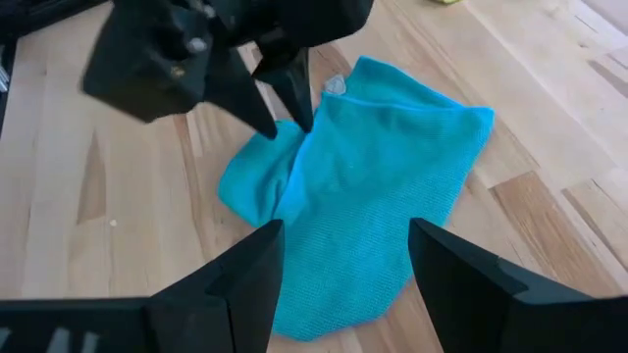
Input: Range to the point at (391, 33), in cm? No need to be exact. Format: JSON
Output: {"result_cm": 33}
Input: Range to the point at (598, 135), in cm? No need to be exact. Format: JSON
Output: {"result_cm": 24}
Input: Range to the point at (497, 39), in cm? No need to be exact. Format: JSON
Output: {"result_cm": 30}
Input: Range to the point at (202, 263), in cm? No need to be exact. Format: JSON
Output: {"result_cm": 26}
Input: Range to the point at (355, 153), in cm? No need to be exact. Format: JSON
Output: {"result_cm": 28}
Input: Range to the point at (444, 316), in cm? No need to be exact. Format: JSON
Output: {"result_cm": 8}
